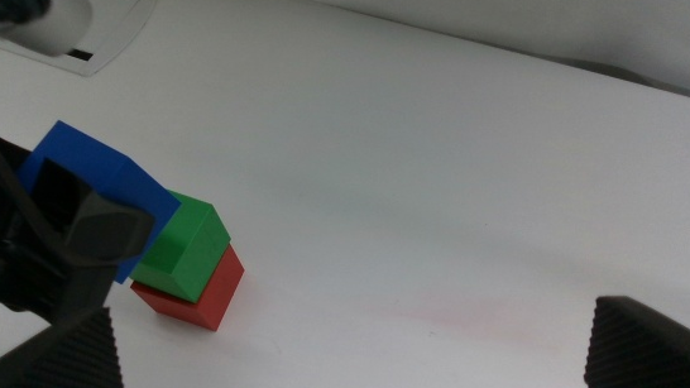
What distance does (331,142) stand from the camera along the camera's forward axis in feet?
1.62

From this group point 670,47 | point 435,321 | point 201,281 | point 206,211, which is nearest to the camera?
point 206,211

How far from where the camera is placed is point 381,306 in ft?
1.38

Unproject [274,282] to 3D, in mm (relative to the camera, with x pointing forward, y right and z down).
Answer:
(433, -53, 67)

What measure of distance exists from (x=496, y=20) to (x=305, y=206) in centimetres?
25.2

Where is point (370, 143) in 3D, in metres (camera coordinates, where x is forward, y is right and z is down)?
(0.493, 0.022, -0.044)

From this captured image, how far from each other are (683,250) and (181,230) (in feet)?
1.18

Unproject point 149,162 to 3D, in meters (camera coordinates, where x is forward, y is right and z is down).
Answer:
(0.493, -0.170, -0.027)

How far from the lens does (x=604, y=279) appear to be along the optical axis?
42.2 centimetres

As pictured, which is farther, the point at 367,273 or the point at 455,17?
the point at 455,17

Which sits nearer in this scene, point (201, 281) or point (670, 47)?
point (201, 281)

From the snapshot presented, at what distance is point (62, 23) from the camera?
0.635 ft

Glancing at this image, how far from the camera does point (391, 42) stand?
1.805ft

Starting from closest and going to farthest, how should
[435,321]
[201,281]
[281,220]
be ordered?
[201,281] < [435,321] < [281,220]

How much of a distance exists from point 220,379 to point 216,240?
0.10 m

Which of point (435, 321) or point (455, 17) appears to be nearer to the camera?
point (435, 321)

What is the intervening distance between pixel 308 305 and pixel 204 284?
85mm

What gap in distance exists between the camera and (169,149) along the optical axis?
1.639 feet

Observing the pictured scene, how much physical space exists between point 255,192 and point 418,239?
0.14m

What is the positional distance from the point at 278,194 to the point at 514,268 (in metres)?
0.20

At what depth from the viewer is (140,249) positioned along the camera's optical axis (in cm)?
25.5

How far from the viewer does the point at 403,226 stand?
0.45 meters

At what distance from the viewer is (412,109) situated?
0.51m
